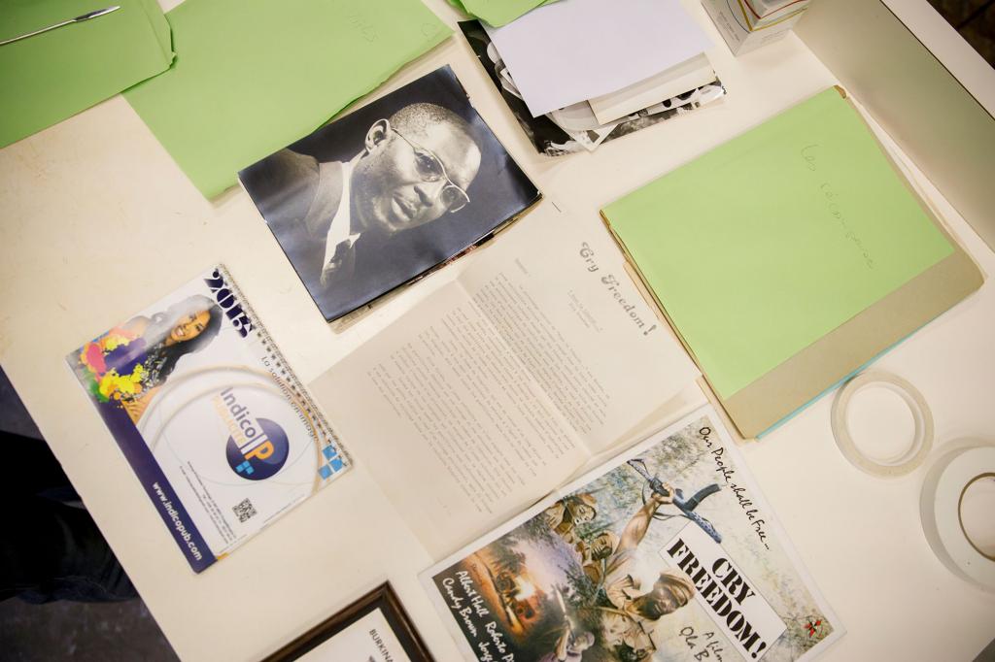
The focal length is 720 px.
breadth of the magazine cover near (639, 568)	17.2 centimeters.
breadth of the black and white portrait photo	15.5 centimeters.
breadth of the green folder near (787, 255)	24.7 centimeters.
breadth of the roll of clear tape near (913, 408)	9.5 centimeters.
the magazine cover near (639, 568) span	30.5 centimeters.
